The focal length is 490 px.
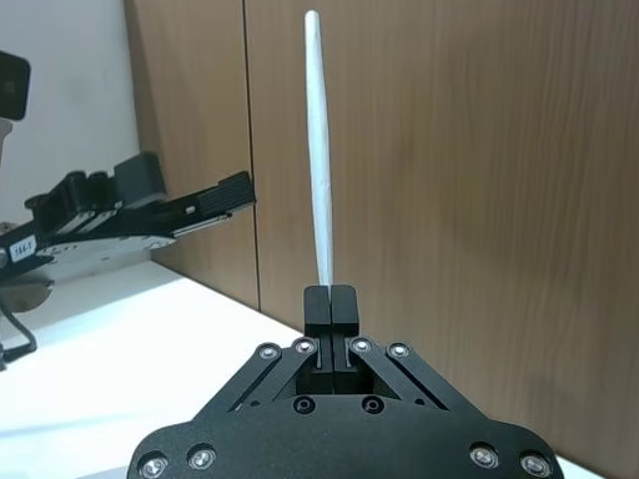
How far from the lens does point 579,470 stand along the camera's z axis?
0.453 m

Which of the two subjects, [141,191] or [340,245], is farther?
[340,245]

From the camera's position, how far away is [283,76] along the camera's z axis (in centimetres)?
60.8

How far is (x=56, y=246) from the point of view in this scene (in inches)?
9.13

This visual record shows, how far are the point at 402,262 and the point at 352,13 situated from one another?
0.897 feet

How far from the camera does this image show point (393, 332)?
1.911 feet

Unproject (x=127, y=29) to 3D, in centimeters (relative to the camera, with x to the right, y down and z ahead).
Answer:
(-34.3, -37.7, 84.9)

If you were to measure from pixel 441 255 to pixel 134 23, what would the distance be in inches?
26.69

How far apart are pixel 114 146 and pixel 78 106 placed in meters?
0.095

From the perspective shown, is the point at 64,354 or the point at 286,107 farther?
the point at 64,354

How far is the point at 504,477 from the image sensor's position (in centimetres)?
10.4

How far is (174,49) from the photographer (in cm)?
76.5

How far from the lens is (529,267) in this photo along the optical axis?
451mm

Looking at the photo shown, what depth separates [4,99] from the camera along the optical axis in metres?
0.302

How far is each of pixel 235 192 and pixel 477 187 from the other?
27.4cm

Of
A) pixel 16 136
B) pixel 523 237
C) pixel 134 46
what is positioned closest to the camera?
pixel 523 237

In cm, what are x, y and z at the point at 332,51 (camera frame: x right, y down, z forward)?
(1.4, -21.0, 54.4)
